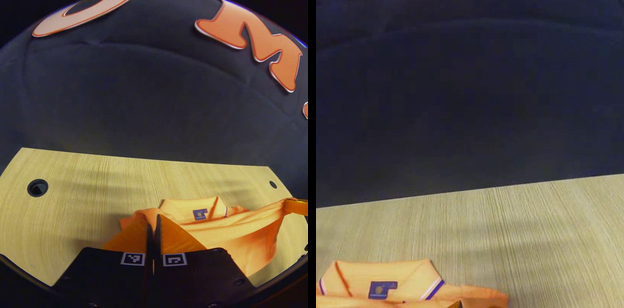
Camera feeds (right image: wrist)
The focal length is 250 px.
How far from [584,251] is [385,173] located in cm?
30.6

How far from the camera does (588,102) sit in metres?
0.293

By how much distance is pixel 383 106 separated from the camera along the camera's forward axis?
28.6 cm

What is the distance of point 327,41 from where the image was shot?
0.219 meters

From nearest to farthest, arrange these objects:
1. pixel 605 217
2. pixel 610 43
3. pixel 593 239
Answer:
pixel 610 43 → pixel 593 239 → pixel 605 217

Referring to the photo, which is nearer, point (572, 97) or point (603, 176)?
point (572, 97)

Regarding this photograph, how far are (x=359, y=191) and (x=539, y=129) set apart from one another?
304 mm

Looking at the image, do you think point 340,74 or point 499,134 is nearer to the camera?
point 340,74

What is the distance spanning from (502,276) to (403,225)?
0.170m

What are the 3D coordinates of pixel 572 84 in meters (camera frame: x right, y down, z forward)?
(0.125, -0.104, 0.276)

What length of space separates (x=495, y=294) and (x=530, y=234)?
0.343 feet

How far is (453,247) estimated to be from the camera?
291 mm

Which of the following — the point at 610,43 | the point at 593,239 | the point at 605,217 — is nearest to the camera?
the point at 610,43

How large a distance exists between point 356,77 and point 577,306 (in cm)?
37.9

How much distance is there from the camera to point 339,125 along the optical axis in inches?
11.65

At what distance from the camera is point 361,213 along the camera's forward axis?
372mm

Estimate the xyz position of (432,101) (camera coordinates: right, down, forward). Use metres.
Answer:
(-0.045, -0.073, 0.288)

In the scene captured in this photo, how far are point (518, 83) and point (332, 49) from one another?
0.718 ft

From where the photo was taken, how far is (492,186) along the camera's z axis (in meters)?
0.390

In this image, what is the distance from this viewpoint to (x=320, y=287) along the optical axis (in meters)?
0.230

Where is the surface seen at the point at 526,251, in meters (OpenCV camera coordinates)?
(0.070, 0.132, 0.270)

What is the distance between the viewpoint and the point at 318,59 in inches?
9.11

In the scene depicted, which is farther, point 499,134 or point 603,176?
point 603,176
